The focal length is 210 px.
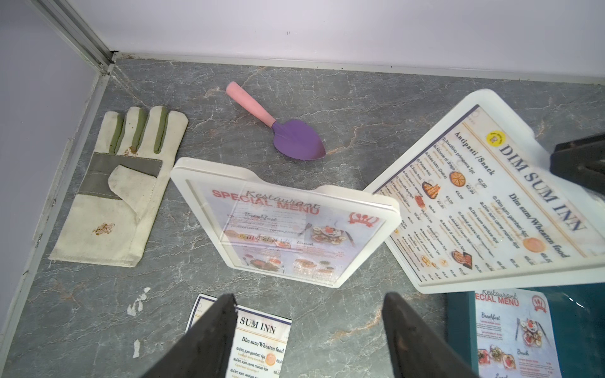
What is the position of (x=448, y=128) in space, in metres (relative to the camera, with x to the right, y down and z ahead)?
(0.142, -0.054, 0.211)

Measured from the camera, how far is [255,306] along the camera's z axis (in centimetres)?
31.0

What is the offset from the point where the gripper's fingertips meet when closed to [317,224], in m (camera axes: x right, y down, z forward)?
(0.011, -0.021, 0.081)

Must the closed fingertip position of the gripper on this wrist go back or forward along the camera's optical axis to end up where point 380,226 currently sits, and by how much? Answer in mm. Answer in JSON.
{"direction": "forward", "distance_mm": 69}

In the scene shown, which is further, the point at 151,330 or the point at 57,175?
the point at 57,175

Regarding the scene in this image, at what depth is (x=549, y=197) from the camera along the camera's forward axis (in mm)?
166

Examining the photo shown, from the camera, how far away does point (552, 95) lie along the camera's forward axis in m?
0.471

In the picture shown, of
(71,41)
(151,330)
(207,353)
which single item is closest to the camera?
(207,353)

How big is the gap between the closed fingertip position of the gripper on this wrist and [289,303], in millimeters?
247

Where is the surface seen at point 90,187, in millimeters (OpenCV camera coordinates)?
(-352, 2, 347)

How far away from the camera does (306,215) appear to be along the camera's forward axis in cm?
16.9

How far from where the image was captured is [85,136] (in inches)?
14.98

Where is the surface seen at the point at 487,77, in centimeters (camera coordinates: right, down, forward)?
(40.9, -22.8, 47.6)

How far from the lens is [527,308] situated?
32.3cm

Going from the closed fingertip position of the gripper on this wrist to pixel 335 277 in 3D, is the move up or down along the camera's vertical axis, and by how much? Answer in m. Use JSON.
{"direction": "down", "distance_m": 0.061}

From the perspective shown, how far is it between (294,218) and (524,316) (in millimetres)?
402

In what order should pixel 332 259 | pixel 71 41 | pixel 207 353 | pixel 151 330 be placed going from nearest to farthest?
pixel 207 353, pixel 332 259, pixel 151 330, pixel 71 41

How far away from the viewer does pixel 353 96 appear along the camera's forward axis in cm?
43.8

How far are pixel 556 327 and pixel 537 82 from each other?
1.562ft

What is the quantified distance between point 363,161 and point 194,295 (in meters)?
0.341

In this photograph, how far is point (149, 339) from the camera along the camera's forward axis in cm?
29.2

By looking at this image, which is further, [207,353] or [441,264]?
[441,264]

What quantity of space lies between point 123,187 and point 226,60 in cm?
30.4

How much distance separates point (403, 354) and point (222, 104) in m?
0.444

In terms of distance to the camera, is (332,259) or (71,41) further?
(71,41)

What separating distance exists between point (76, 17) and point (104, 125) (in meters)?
0.209

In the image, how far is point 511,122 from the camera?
0.171 metres
